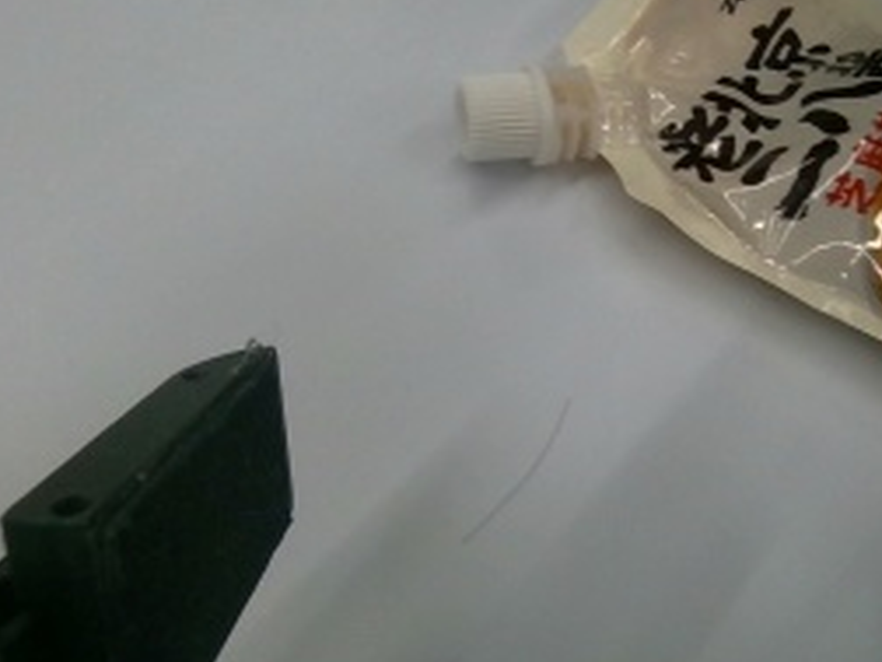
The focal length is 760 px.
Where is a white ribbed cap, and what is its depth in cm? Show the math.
Position in the image: (509, 120)
Edge pixels: (463, 117), (554, 117)
Size in pixels = 554 - 463 = 91 px
Real size ≈ 1.8 cm
Distance from the camera = focal length · real size / size in pixels = 760 · 1.8 / 91 = 15.0 cm
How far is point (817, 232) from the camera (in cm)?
14.4
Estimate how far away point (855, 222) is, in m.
0.14
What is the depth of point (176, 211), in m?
0.16
